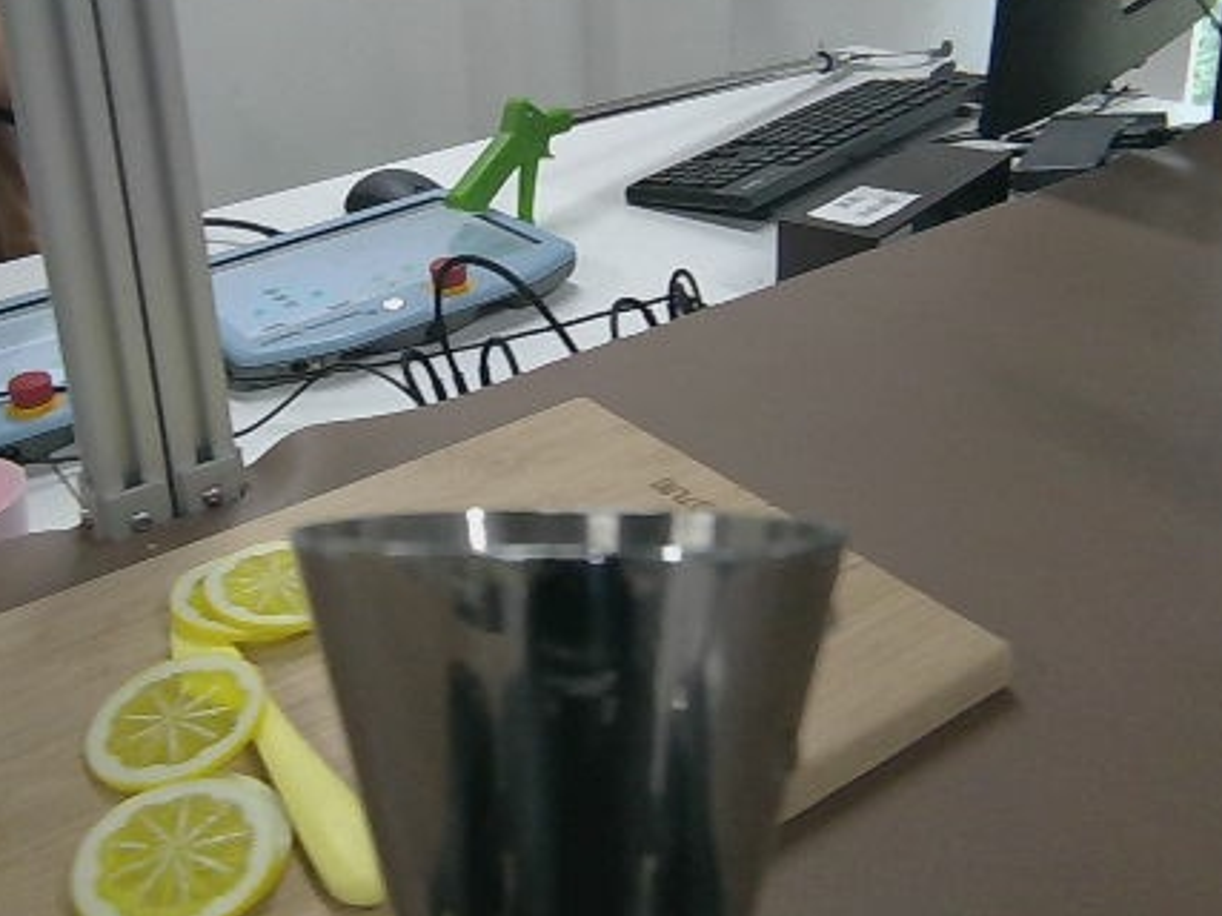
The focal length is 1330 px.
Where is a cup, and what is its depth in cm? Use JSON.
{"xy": [570, 691], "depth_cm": 12.6}
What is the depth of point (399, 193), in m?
1.240
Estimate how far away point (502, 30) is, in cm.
277.4
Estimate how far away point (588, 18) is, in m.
2.637
